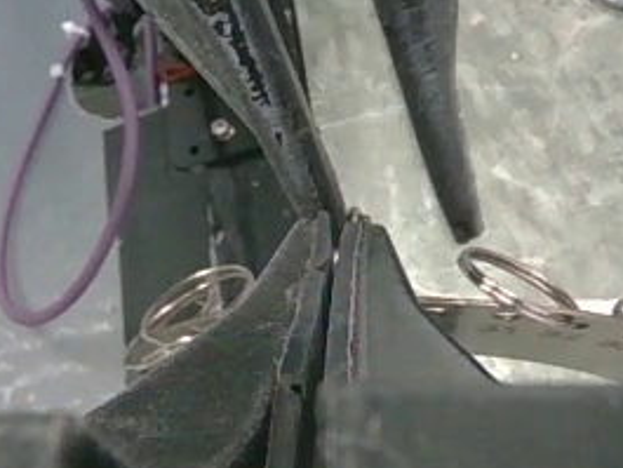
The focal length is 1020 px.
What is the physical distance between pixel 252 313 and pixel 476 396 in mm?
73

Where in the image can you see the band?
(593, 325)

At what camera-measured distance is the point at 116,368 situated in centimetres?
55.2

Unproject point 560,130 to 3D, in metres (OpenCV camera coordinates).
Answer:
(0.129, -0.053, 0.514)

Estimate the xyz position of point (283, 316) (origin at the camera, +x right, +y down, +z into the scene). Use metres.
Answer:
(-0.003, 0.008, 0.106)

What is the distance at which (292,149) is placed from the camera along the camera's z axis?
155 millimetres

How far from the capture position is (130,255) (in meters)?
0.576

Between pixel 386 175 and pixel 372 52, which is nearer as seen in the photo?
pixel 386 175

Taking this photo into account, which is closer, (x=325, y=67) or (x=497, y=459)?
(x=497, y=459)

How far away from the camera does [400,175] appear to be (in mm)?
539

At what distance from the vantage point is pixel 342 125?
0.565 meters

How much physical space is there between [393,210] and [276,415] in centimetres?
45.4

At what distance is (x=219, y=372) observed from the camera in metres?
0.091

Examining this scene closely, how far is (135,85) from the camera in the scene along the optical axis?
2.029 feet

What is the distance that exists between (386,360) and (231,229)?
0.470 metres

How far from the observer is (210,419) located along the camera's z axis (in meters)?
0.080

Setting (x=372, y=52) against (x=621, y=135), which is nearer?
(x=621, y=135)

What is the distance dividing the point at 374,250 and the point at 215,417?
5.3cm
